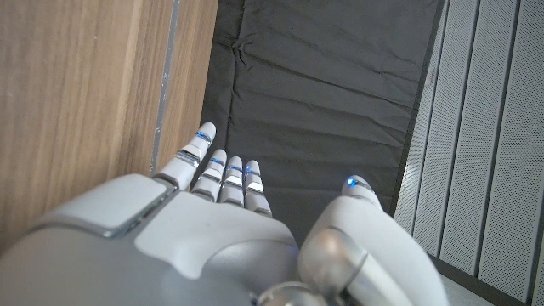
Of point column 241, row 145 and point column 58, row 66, point column 241, row 145 is higher.
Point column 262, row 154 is 19.2 cm above the table.
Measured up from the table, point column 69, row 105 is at 0.0 cm.
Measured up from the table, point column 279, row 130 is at 23.9 cm.
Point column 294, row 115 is 28.5 cm above the table.
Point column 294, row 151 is 30.9 cm above the table.
